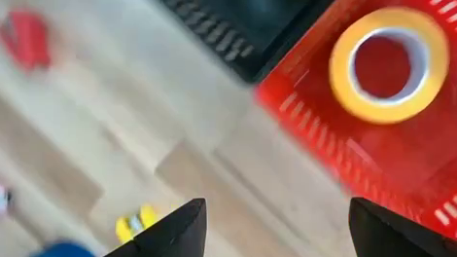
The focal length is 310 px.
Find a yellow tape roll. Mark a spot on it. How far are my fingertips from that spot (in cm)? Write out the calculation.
Where the fingertips would meet: pixel (281, 209), depth: about 10.9 cm
Yellow tape roll: pixel (404, 24), depth: about 16.5 cm
Forward = object depth - fingertip depth = 16.5 - 10.9 = 5.6 cm
Right of the fingertips: about 7.1 cm
Down from the fingertips: about -8.8 cm
Straight-line distance = sqrt(forward^2 + right^2 + down^2) = sqrt(5.6^2 + 7.1^2 + (-8.8)^2) = 12.6 cm
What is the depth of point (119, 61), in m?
0.23
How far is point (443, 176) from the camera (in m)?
0.20
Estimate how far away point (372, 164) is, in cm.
20.9
